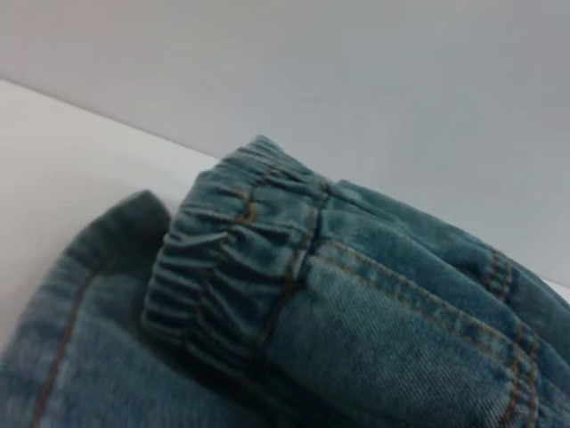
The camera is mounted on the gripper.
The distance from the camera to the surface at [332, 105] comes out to 354 millimeters.
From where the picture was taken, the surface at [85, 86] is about 331 millimeters away.
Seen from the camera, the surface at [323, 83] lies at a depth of 344 millimeters.
